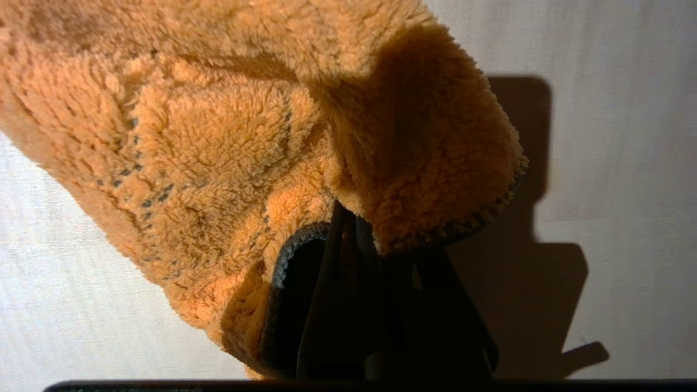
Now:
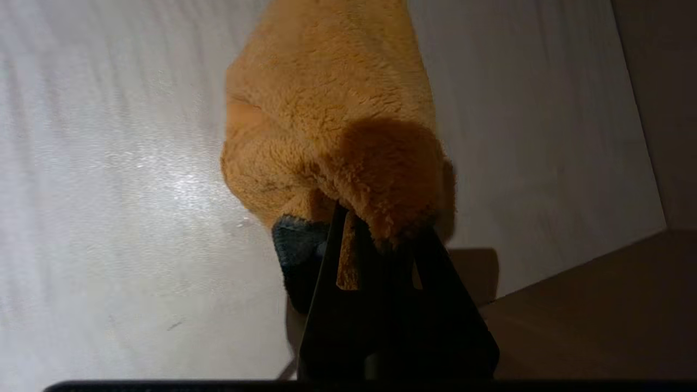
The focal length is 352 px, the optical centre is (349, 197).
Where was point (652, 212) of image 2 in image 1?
out of view
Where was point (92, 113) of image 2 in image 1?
out of view
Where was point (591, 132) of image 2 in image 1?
out of view
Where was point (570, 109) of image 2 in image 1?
out of view
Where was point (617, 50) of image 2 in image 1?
out of view
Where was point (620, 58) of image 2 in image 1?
out of view
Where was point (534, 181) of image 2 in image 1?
out of view
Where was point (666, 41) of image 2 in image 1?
out of view
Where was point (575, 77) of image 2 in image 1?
out of view
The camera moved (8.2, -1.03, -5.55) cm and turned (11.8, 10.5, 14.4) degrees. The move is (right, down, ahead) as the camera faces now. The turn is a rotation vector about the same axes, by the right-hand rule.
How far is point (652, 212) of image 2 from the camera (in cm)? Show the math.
In image 1: out of view, so can't triangulate
Estimated depth ~ 23.6 cm
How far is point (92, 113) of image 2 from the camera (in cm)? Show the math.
In image 1: out of view, so can't triangulate
Estimated depth ~ 17.8 cm
